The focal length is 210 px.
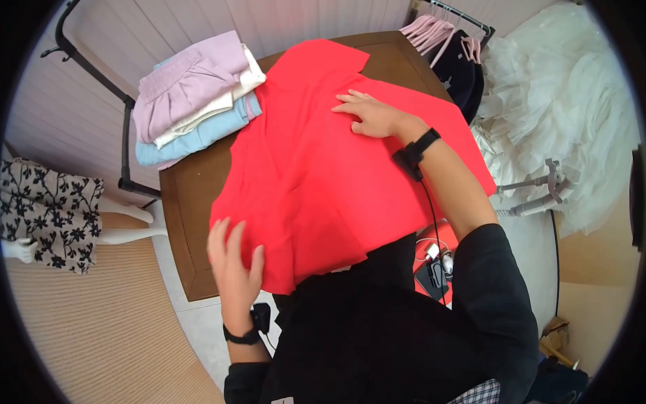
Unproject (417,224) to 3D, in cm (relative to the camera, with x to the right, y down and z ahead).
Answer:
(18.9, 4.6, 39.5)

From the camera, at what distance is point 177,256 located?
0.387 metres

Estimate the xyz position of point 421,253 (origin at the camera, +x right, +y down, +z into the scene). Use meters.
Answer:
(0.339, 0.176, 0.659)

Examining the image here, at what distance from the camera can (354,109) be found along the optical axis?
1.201 feet

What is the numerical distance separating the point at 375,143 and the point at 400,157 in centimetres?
6.9

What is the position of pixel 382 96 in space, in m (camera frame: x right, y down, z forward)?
(0.133, -0.236, 0.422)

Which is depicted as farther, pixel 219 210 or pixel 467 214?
pixel 219 210

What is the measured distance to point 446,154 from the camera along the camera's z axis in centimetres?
27.9

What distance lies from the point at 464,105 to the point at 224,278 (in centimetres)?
79.1

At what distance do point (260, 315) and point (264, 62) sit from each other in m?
0.546

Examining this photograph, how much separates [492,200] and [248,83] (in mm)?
1543

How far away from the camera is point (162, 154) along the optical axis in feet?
1.194

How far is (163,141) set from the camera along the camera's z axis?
34.4 cm

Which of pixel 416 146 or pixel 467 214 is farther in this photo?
pixel 416 146

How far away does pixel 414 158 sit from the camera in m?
0.316

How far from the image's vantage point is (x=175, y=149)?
36.7 centimetres

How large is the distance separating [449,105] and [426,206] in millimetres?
268

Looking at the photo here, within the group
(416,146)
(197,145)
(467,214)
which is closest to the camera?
(467,214)

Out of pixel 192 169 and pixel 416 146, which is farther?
pixel 192 169

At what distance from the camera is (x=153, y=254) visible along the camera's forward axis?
111.1 centimetres

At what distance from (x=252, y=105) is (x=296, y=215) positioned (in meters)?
0.251

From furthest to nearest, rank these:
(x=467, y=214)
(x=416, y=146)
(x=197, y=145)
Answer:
(x=197, y=145) → (x=416, y=146) → (x=467, y=214)

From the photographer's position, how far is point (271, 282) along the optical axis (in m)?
0.352
